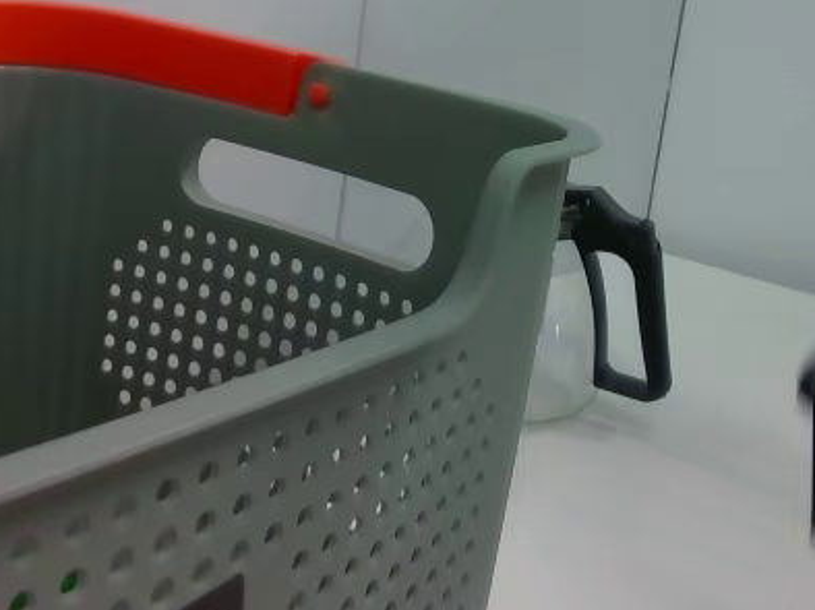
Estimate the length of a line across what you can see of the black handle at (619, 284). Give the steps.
Physical size ≈ 11.1 cm
Endpoints: (598, 188), (646, 400)
Apparent size = √((646 − 598)² + (400 − 188)²) = 217 px
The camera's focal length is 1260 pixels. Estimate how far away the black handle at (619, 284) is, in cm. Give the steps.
Depth = focal length × physical size / apparent size = 1260 × 11.1 / 217 = 64.5 cm
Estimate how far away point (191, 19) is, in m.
0.571
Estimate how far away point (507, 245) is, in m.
0.318
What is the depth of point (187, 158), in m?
0.466
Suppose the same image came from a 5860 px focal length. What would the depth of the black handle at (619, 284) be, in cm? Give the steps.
Depth = focal length × physical size / apparent size = 5860 × 11.1 / 217 = 299.8 cm
